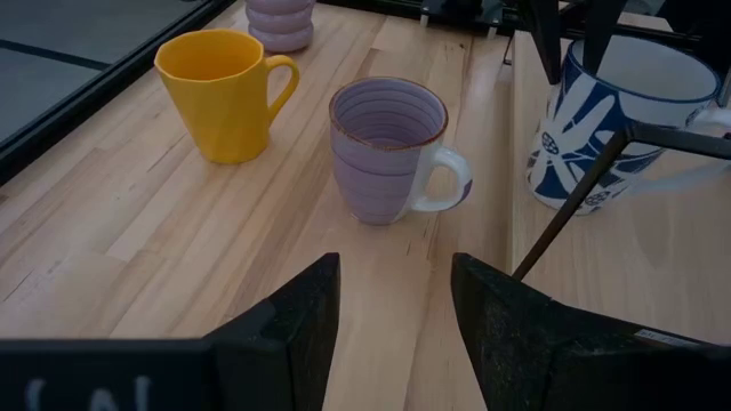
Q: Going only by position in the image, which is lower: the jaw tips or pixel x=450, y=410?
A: Pixel x=450, y=410.
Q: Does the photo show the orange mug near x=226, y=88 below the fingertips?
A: No.
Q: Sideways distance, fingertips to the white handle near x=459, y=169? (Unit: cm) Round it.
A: Right 5 centimeters.
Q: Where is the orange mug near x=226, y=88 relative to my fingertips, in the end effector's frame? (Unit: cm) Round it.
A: Left 12 centimeters, up 5 centimeters, forward 21 centimeters.
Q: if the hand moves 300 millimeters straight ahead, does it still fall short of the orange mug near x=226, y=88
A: No.
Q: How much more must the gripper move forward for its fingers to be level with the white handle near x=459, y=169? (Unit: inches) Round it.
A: 6 inches.
